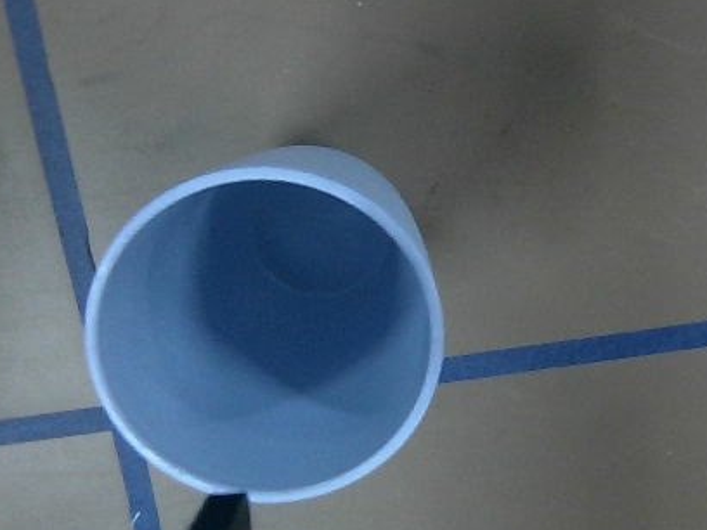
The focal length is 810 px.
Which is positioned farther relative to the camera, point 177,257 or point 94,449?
point 94,449

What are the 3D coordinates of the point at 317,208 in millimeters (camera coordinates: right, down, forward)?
(-12, -19, 274)

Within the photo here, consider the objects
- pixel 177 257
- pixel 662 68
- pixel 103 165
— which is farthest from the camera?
pixel 103 165

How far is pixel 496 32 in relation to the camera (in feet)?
0.840

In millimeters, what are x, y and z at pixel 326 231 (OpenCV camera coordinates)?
(-9, -12, 276)

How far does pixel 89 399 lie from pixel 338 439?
0.442 ft

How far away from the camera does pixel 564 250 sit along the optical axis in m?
0.274

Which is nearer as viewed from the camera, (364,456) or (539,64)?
(364,456)

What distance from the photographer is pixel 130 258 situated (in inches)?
7.41

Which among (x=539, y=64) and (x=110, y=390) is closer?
(x=110, y=390)

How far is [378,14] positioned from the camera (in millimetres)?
258

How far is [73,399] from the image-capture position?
0.304 metres

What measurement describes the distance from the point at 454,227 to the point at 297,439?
99 millimetres

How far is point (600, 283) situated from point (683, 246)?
0.031 metres

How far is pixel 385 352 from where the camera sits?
0.761ft

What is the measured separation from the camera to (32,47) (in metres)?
0.270

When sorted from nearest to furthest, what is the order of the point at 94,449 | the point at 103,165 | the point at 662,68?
the point at 662,68 → the point at 103,165 → the point at 94,449

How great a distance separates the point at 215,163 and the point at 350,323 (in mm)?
71

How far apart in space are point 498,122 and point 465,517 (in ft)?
0.488

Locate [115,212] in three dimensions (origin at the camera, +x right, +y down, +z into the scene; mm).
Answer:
(-81, -18, 283)

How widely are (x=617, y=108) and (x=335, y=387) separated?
0.425ft

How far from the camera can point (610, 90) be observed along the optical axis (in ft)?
0.847

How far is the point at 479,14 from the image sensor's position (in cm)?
25.5
